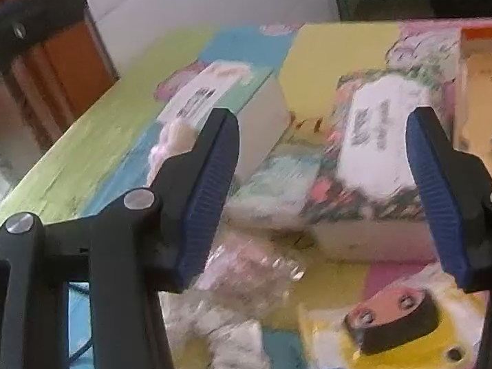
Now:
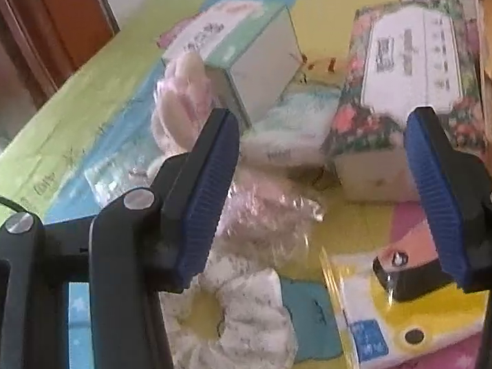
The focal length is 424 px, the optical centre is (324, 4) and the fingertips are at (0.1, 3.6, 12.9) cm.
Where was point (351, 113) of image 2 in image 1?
[326, 186]
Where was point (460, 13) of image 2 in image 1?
[439, 80]
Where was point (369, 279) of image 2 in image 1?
[340, 333]
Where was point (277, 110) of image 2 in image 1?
[262, 174]
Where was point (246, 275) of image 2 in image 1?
[232, 325]
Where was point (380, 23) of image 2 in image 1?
[361, 93]
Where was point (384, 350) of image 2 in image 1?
out of view
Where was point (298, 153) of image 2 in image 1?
[279, 218]
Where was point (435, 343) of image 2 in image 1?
out of view
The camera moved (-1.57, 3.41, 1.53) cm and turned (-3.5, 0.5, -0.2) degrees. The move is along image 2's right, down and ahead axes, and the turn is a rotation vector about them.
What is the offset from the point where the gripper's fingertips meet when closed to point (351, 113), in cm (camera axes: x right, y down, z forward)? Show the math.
Same point in image 1: (326, 186)
Lens distortion: too large to triangulate
Estimated depth ~ 23.2 cm
Right of the camera = (x - centre x) * depth / focal length = (351 - 324) * 23.2 / 424 = 1.5 cm
Down from the camera = (y - centre y) * depth / focal length = (113 - 4) * 23.2 / 424 = 6.0 cm
Offset = (right, down, depth) - fingertips = (1.5, 6.0, 23.2) - (0.1, 3.6, 12.9) = (1.4, 2.4, 10.3) cm
Is that point where the fingertips would close? no
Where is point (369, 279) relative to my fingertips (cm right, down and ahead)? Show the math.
Same point in image 1: (340, 333)
Lens distortion: too large to triangulate
Estimated depth ~ 17.6 cm
Right of the camera ~ 2.2 cm
Down from the camera ~ 13.5 cm
Offset = (right, down, depth) - fingertips = (2.2, 13.5, 17.6) - (0.1, 3.6, 12.9) = (2.1, 9.9, 4.7) cm
Is that point where the fingertips would close? no
